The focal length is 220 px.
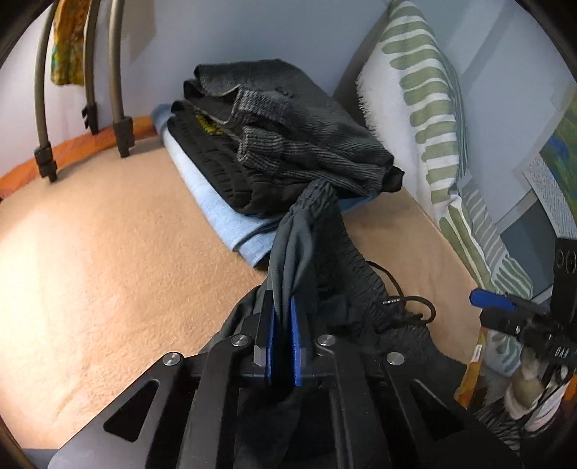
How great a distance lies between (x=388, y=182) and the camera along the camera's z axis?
252mm

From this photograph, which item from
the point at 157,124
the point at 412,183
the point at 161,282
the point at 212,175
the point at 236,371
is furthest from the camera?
the point at 412,183

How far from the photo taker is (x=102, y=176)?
169 mm

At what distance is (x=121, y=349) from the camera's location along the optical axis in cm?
10.4

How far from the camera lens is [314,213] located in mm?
147

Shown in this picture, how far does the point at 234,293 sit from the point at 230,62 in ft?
1.101

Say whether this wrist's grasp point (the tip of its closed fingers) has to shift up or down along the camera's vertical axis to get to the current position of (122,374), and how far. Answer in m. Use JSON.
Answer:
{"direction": "down", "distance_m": 0.053}

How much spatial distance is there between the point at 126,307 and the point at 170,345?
0.139 feet

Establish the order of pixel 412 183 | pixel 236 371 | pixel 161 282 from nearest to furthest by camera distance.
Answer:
pixel 236 371, pixel 161 282, pixel 412 183

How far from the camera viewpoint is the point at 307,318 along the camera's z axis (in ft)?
0.297

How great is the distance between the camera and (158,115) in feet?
0.749

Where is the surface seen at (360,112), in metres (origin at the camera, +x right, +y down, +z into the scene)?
(0.177, -0.301, 0.444)

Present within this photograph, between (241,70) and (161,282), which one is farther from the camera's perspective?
(241,70)

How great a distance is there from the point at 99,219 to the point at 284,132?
0.176 m

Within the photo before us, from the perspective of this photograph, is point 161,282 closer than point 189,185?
Yes

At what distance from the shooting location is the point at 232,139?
0.553 ft

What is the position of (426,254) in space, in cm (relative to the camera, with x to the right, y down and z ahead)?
(20.8, 2.2, 27.9)

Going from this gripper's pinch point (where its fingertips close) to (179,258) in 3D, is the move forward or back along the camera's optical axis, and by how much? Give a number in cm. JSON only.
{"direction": "forward", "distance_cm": 2.7}

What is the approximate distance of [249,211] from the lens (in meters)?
0.162

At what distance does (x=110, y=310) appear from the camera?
11.5 centimetres

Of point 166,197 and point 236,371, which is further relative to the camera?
point 166,197

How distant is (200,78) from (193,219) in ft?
0.559

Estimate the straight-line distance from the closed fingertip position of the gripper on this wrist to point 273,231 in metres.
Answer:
0.060

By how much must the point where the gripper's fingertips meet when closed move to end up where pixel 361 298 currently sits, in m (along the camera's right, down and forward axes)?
(0.058, 0.009, 0.026)

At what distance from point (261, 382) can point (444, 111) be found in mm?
515

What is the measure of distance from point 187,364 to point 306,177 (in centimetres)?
15.6

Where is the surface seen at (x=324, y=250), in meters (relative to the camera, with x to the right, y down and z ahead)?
(0.028, 0.008, 0.159)
